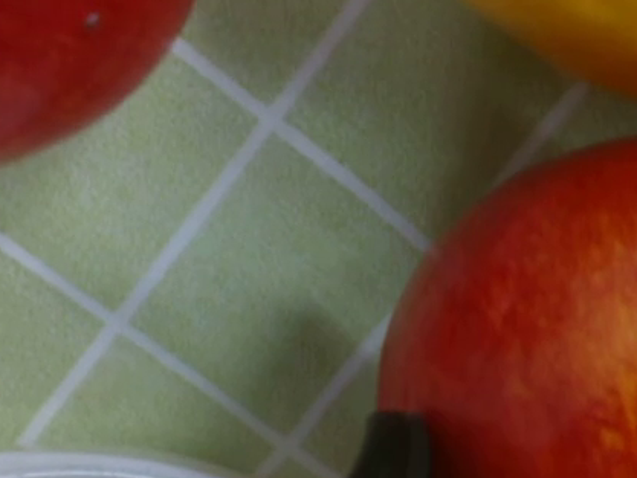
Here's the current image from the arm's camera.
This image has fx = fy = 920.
What depth does the camera see the surface at (9, 26) at? Round it.
10 cm
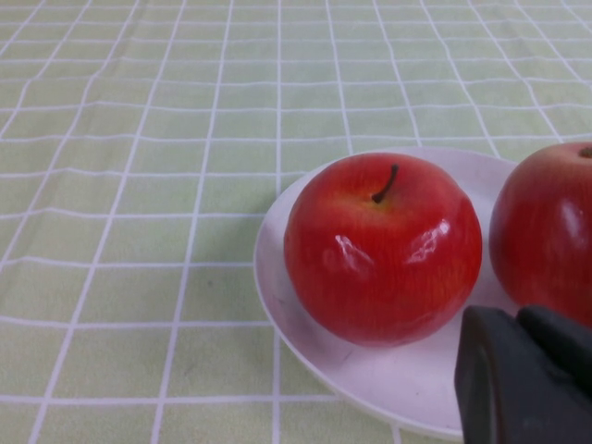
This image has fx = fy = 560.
What depth does the camera see the surface at (188, 227) at? Round it.
32 cm
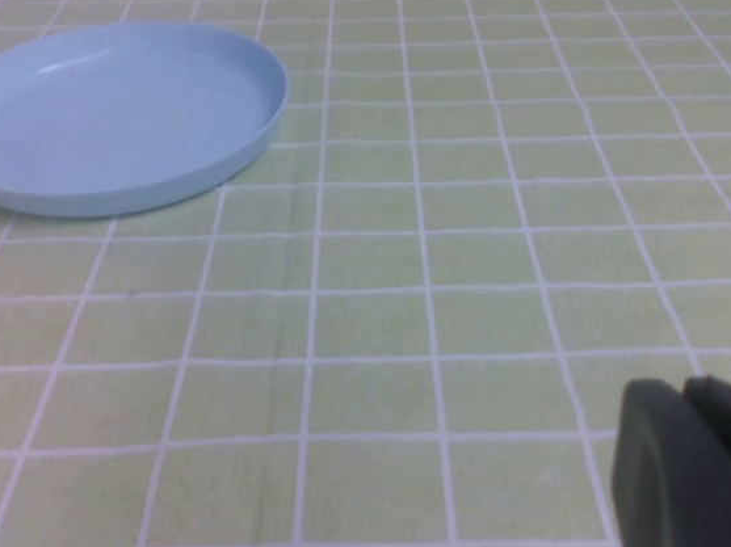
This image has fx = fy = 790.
What depth does the camera see the surface at (442, 403) at? Round it.
29 cm
